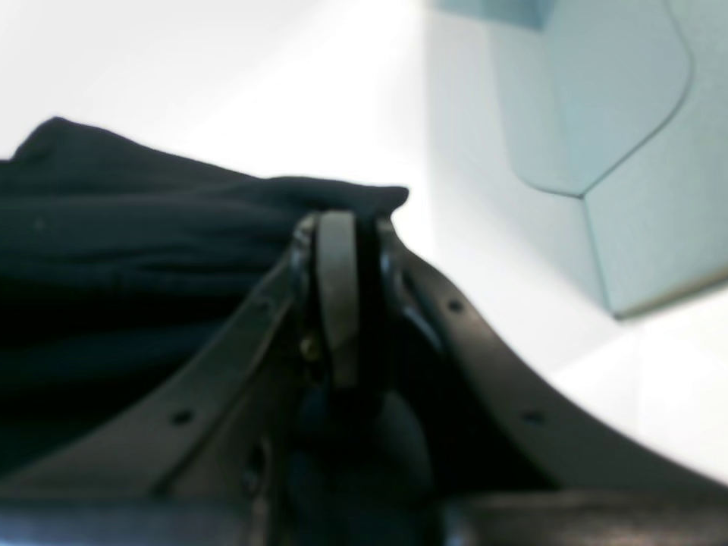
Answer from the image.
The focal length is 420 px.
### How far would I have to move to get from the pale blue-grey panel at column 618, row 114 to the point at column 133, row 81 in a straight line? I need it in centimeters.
32.8 centimeters

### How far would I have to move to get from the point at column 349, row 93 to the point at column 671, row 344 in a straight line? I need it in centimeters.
29.0 centimeters

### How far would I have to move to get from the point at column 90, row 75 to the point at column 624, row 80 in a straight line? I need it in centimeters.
35.5 centimeters

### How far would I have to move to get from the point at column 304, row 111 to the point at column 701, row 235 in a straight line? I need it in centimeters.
25.3 centimeters

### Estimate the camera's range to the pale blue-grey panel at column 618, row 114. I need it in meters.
0.290 meters

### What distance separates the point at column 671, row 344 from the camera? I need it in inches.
11.3 inches

